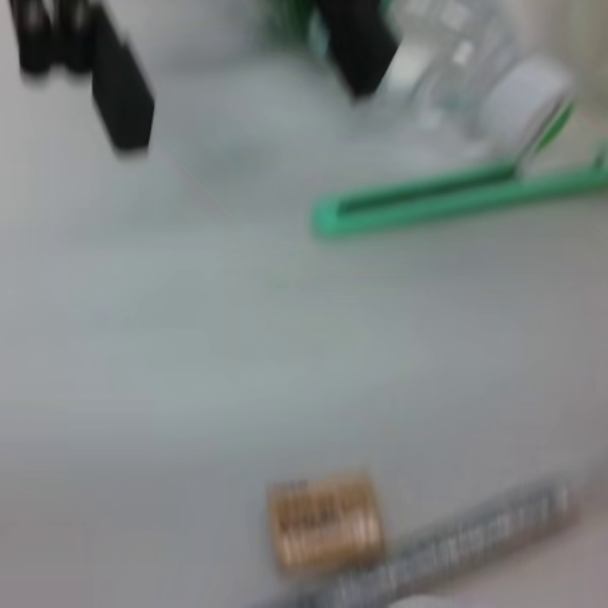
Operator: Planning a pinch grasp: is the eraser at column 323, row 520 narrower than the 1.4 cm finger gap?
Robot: no
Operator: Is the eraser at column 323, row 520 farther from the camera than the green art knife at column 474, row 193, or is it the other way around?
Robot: The green art knife, by depth.
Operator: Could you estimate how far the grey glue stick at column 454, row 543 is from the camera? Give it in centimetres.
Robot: Approximately 23.7 cm.
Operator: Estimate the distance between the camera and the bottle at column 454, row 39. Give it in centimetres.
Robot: 29.9 cm or so.
